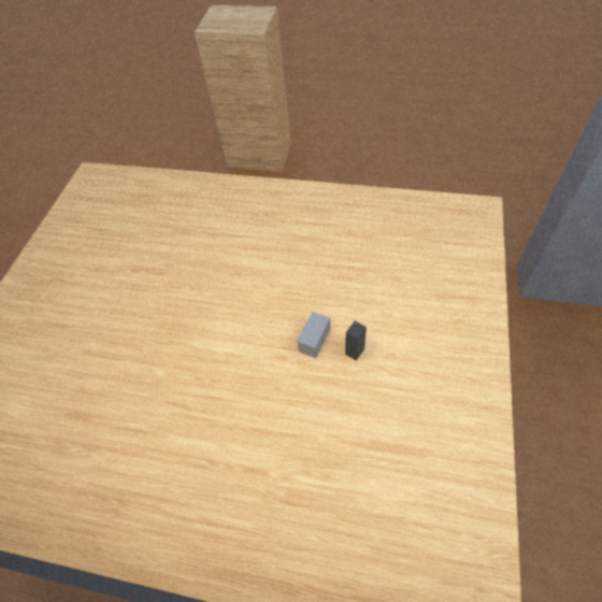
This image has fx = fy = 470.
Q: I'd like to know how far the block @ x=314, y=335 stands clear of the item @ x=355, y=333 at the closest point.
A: ~55 mm
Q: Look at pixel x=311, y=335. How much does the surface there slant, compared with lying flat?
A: ~0 deg
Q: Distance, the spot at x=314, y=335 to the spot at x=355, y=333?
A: ~102 mm
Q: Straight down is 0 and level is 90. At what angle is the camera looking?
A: ~34 deg
